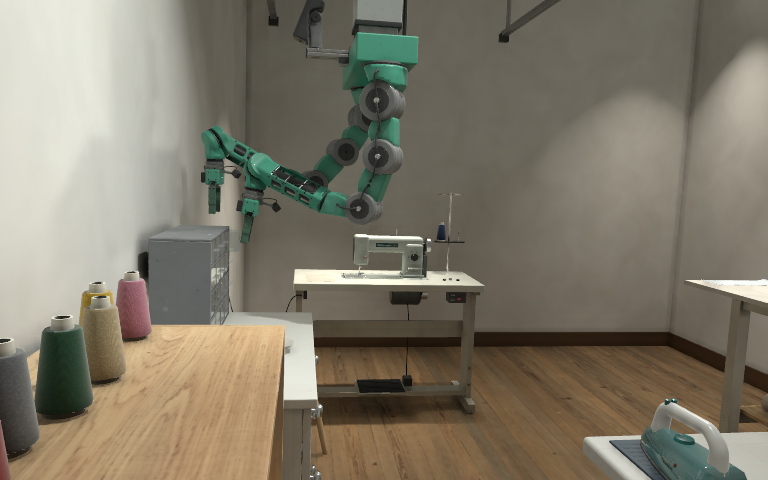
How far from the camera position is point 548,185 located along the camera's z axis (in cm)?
467.5

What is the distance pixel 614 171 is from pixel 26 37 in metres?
4.548

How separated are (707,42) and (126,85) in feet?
15.166

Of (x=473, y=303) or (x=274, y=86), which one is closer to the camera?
(x=473, y=303)

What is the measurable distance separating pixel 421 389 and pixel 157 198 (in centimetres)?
213.9

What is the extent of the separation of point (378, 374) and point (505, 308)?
1.330 m

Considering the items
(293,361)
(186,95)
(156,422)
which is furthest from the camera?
(186,95)

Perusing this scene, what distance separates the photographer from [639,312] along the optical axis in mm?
4910

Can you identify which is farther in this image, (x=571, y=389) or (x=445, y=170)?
(x=445, y=170)

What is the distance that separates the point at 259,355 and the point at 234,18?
307.6cm

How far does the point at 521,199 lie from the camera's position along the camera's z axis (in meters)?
4.657

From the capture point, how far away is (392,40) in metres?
1.675

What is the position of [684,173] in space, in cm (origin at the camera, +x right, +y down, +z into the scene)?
(248.3, -54.9, 481.2)

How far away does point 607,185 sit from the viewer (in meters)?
4.744

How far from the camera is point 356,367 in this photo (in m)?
4.105

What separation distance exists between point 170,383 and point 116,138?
30.30 inches

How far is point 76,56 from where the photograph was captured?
1099mm

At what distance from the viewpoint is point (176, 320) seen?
61.46 inches

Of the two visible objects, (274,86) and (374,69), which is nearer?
(374,69)

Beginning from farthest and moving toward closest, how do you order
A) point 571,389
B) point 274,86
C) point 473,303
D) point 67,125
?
point 274,86 > point 571,389 > point 473,303 > point 67,125

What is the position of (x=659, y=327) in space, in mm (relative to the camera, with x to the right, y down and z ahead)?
(2342, 744, 4952)

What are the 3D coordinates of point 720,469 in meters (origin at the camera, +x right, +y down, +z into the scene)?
(0.653, 0.445, 1.130)

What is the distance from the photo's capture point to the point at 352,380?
3842 millimetres
